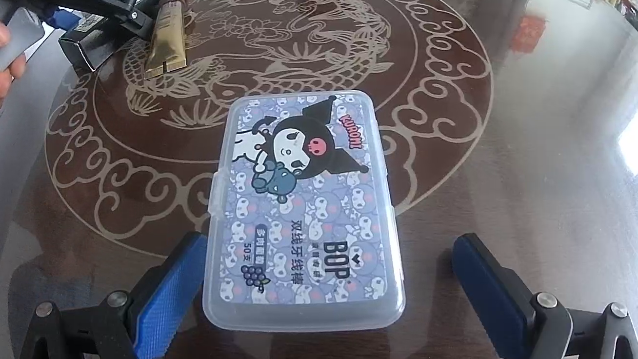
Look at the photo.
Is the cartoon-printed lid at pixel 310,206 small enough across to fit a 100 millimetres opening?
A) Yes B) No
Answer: A
